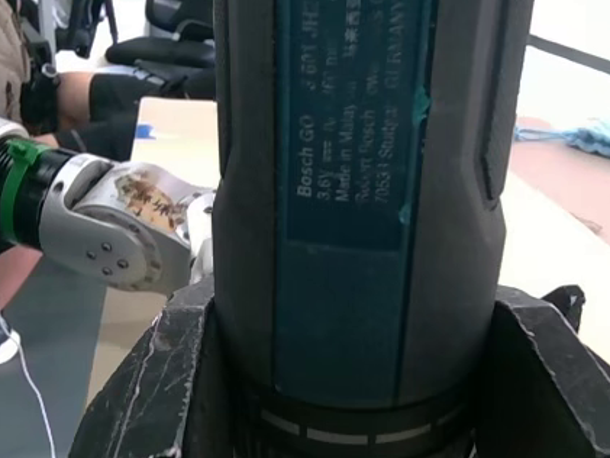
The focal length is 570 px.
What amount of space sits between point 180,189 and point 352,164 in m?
0.24

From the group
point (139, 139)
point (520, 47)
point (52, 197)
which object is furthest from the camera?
point (139, 139)

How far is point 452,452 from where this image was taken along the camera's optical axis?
0.08 metres

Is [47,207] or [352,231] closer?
[352,231]

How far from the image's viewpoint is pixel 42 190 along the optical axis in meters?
0.28

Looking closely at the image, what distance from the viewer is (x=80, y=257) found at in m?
0.29

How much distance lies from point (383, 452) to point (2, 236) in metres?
0.28

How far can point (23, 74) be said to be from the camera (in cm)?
120.4

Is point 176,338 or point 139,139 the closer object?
point 176,338

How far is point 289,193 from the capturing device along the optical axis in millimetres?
63

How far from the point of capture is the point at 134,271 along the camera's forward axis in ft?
0.93

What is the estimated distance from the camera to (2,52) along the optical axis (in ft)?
3.76

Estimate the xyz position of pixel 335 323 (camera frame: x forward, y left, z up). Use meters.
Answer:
(0.067, -0.004, -0.011)

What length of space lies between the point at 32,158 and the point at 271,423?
25.6cm

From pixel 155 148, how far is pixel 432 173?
1.701 ft

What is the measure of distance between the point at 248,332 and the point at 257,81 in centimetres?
3.1

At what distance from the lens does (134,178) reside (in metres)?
0.29

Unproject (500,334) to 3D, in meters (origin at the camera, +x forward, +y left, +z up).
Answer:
(0.075, -0.026, -0.014)

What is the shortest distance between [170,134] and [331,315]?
1.838 feet

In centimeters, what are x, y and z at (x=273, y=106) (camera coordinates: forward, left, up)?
(6.1, 0.3, 1.3)

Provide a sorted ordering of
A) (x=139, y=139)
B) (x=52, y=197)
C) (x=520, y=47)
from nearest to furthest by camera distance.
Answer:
1. (x=520, y=47)
2. (x=52, y=197)
3. (x=139, y=139)

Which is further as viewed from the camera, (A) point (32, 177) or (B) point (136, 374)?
(A) point (32, 177)

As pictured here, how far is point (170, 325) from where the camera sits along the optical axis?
0.07 m
